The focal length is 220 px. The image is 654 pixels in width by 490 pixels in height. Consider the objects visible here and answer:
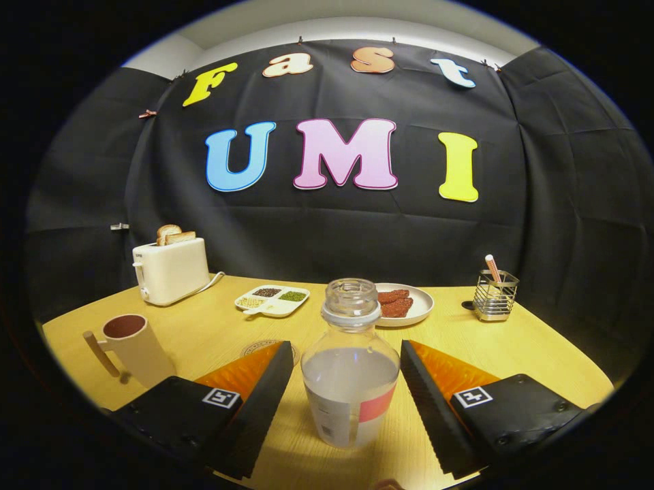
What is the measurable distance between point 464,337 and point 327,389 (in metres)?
0.313

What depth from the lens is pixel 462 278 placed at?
67.3cm

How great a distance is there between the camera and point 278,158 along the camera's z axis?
0.716 m

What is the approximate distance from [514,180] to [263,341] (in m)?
0.984

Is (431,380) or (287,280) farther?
(287,280)

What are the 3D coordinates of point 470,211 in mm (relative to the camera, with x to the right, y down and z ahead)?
(487, -137, 645)

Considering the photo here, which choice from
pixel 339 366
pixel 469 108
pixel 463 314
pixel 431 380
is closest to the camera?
pixel 431 380

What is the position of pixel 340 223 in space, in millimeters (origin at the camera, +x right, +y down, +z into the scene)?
(44, -79, 710)

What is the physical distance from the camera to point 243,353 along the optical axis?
0.880 feet

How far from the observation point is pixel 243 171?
73.8 cm

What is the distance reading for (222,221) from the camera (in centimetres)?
76.8

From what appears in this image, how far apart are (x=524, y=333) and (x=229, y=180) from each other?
0.988m

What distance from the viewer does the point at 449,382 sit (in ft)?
0.247

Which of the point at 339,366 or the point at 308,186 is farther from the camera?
the point at 308,186

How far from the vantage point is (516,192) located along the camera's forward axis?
60.7 cm

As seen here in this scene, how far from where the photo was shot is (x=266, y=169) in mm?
726

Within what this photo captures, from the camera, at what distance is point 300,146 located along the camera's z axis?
0.701 metres

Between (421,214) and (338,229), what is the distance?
27.6 cm

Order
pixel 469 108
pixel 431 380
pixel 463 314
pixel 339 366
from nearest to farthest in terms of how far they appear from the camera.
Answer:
pixel 431 380
pixel 339 366
pixel 463 314
pixel 469 108

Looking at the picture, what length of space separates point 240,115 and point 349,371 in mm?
1002

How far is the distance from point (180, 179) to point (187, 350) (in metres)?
0.846

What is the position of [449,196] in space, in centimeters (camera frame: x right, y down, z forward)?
(40.7, -19.3, 65.2)

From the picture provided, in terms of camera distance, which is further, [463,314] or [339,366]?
[463,314]
